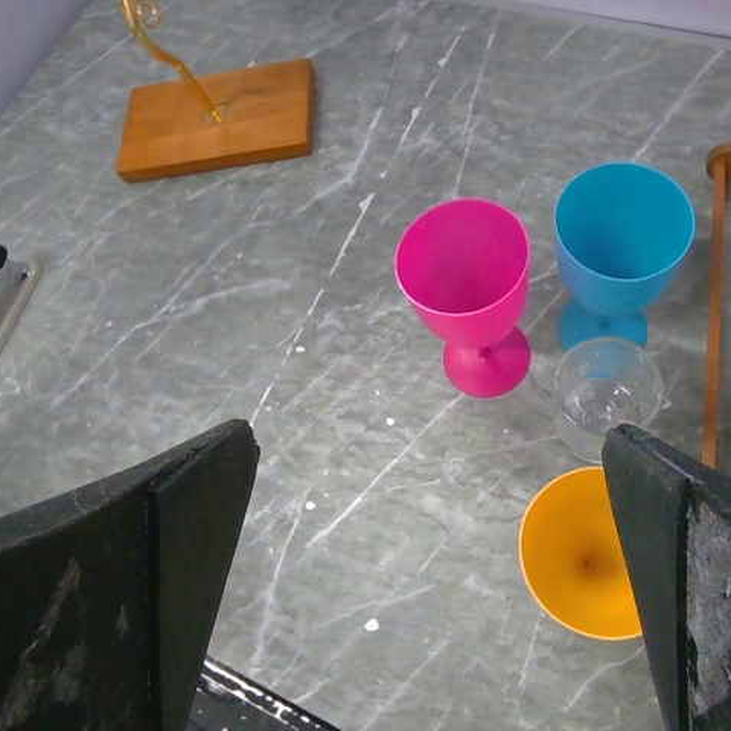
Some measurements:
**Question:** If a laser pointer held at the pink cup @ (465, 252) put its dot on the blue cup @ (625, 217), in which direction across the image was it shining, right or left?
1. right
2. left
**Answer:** 1

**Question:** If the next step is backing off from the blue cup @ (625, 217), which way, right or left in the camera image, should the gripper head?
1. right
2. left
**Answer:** 2

